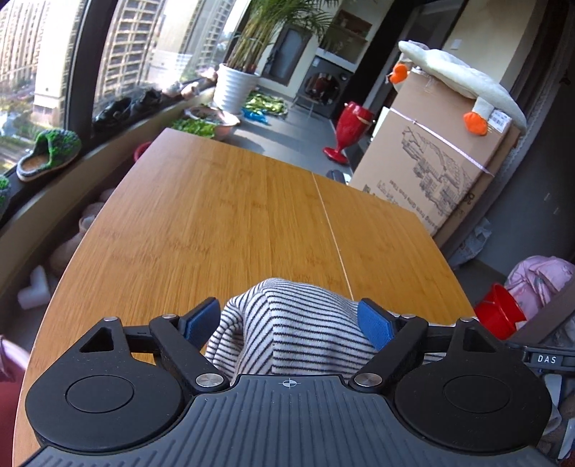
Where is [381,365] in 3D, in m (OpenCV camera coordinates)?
(0.026, 0.036, 0.066)

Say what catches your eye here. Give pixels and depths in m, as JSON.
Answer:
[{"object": "red bucket", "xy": [500, 313], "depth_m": 0.808}, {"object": "wooden table", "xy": [223, 216], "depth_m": 0.279}, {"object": "white plant pot", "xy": [235, 88], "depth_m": 1.685}, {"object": "black-and-white striped garment", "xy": [288, 331], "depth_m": 0.121}, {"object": "tall cardboard box", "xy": [431, 169], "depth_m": 0.795}, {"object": "plush goose", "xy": [460, 79], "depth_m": 0.579}]

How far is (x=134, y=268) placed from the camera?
0.187m

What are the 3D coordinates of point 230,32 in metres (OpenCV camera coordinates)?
(-0.540, -1.893, 1.908)

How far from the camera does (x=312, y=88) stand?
335.9 cm

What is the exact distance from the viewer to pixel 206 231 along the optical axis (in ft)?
0.826

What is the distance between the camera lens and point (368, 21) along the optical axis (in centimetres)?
282.9

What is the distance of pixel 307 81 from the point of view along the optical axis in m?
3.312

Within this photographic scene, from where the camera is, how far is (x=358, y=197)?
0.465 meters

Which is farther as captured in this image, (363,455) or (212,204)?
(212,204)

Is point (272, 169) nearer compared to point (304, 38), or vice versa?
point (272, 169)

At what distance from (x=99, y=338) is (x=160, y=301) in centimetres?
10.8

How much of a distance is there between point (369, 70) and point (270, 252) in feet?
13.006

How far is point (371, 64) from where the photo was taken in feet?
10.289

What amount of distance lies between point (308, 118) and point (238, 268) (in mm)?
3178

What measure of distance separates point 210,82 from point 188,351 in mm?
2262

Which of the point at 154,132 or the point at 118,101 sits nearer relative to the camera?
the point at 118,101

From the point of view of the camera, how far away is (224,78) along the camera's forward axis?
1633 millimetres
